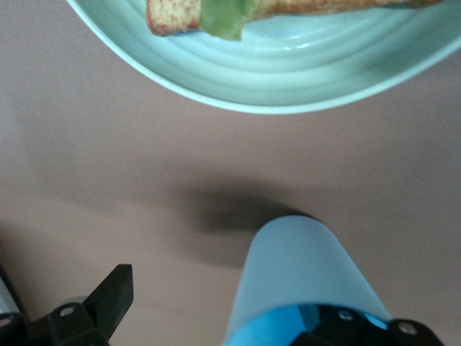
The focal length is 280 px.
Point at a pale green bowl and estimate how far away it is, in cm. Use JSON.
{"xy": [295, 64], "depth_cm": 12.7}
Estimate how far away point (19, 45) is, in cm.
15.7
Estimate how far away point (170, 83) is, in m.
0.123
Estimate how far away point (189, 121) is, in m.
0.161
